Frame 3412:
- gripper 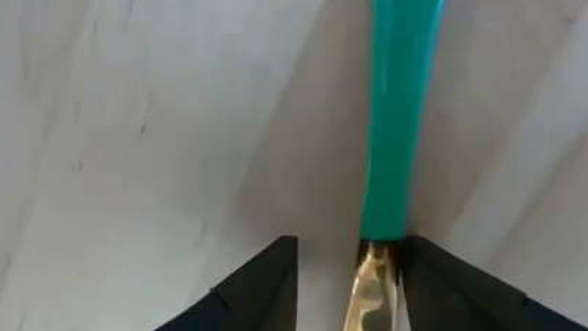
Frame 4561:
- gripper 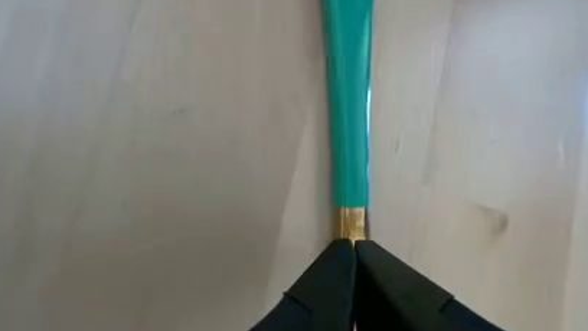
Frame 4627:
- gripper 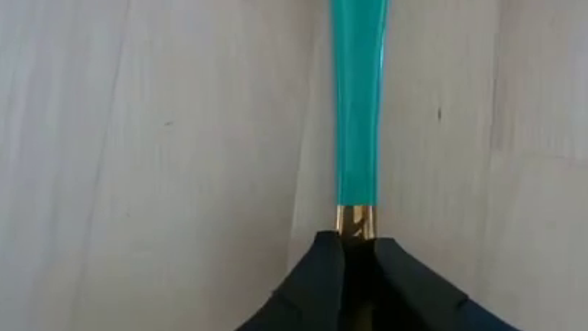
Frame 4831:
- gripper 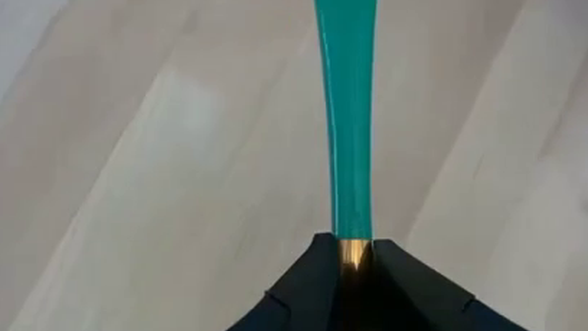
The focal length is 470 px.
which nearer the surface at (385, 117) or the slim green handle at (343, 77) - the slim green handle at (343, 77)
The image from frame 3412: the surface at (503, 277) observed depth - 0.103 metres
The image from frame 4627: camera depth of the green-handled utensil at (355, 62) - 0.089 metres
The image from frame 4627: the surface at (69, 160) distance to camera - 0.085 metres
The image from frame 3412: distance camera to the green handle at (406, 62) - 0.092 metres
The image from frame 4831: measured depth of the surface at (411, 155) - 0.234 metres
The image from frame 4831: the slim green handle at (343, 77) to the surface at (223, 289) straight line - 0.127 metres
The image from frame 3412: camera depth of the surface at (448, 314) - 0.077 metres
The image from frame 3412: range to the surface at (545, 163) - 0.095 metres
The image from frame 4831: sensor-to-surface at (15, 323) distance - 0.188 metres
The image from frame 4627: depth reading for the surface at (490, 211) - 0.089 metres
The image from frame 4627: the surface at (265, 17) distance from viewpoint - 0.090 metres
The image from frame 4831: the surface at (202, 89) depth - 0.211 metres
